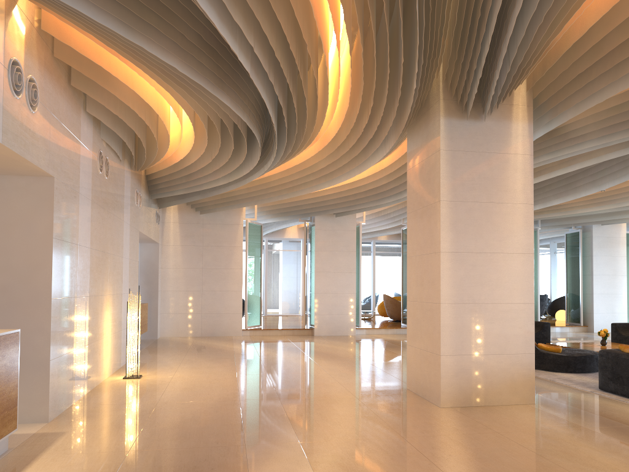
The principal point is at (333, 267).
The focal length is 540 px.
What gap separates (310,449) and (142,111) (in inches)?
215

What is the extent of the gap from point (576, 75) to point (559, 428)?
12.4 ft

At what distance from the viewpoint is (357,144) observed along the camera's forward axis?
915 cm

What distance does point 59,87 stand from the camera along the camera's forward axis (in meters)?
5.94

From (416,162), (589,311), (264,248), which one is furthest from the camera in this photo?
(264,248)

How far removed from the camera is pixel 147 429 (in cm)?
549

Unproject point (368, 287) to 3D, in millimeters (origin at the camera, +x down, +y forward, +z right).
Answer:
(883, 24231, 1551)

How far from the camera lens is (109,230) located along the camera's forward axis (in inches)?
336

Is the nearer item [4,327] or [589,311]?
[4,327]

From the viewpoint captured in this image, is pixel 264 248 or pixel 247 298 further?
pixel 264 248

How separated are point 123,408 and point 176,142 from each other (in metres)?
5.53

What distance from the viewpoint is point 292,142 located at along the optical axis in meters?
8.63

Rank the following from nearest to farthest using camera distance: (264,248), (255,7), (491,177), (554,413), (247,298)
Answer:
1. (255,7)
2. (554,413)
3. (491,177)
4. (247,298)
5. (264,248)

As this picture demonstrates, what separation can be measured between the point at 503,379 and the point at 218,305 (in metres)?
10.5

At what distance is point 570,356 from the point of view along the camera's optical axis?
915 cm

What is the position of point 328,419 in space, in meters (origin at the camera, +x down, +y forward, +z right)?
(1.66, 5.94, -0.06)

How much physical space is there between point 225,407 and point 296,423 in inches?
45.8

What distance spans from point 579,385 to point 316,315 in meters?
8.97

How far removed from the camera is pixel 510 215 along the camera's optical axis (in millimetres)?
6805

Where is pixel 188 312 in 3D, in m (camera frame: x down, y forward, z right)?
(1.29, 15.57, -4.13)

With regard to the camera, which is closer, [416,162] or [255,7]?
[255,7]

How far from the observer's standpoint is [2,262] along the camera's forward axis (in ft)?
18.7

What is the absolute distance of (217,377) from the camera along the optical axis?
28.5 feet
